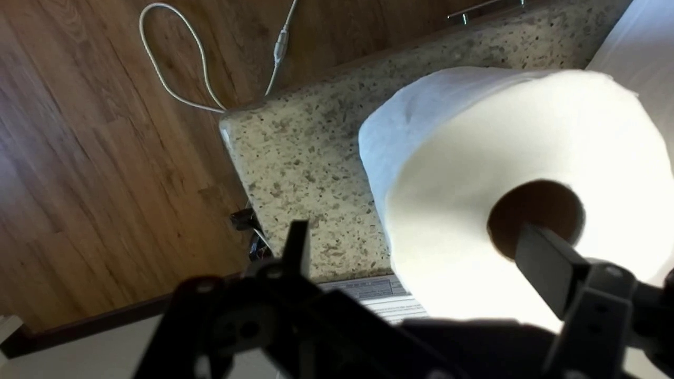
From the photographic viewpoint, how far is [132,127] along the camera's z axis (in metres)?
1.170

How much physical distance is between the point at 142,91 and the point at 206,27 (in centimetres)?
27.2

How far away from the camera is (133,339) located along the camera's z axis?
3.839 feet

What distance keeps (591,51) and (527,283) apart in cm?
17.4

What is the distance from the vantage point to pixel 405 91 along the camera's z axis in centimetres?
24.7

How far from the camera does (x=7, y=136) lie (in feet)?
3.858

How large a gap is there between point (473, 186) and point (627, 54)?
0.151m

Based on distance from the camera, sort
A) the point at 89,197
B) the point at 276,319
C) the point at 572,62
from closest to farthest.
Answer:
the point at 276,319 → the point at 572,62 → the point at 89,197

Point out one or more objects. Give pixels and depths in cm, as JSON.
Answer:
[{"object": "wood-plank floor", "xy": [105, 158], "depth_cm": 120.2}, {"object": "speckled countertop", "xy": [321, 173], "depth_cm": 28.5}]

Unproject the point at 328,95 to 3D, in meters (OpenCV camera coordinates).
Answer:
(-0.008, -0.065, 0.266)

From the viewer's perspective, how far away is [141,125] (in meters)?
1.167

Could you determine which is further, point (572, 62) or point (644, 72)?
point (572, 62)

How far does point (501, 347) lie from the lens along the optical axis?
0.088 m

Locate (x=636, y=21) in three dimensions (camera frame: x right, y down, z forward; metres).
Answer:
(0.179, -0.102, 0.234)

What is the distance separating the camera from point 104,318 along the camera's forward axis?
4.413 ft

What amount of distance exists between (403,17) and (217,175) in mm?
724

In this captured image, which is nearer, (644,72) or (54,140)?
(644,72)

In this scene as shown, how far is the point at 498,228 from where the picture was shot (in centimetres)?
18.2
